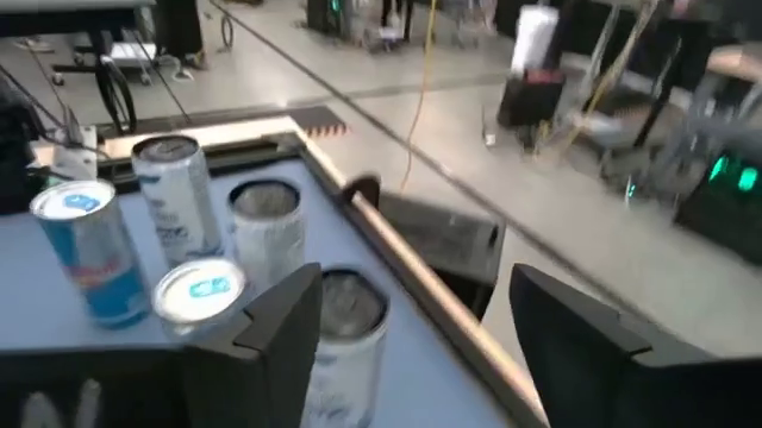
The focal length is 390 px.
- How much does the wrist need to advance for the fingertips to be even with the newest can near (199, 290)?
a) 16.2 cm
b) 35.1 cm
c) 23.9 cm
d) 11.1 cm
- d
- Left of the end effector or right of it, where's the newest can near (199, 290)?
a) right
b) left
- b
- Vertical misalignment, gripper frame, to the newest can near (199, 290): how much and which way?
a) 7.2 cm up
b) 7.2 cm down
- b
